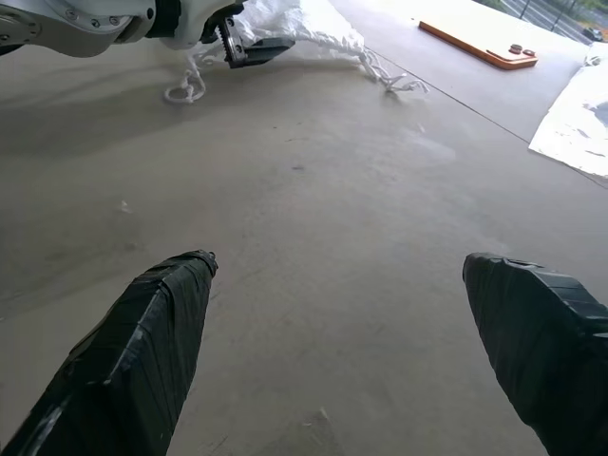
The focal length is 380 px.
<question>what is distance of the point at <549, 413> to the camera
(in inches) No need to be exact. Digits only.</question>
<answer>3</answer>
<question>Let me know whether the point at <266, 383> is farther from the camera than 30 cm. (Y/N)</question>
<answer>N</answer>
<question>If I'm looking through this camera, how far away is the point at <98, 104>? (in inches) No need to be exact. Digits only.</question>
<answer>10</answer>
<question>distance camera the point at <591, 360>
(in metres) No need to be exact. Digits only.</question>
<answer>0.06</answer>
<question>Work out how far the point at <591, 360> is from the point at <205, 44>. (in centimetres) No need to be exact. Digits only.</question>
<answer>35</answer>
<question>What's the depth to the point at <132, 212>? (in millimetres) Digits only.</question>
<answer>196</answer>
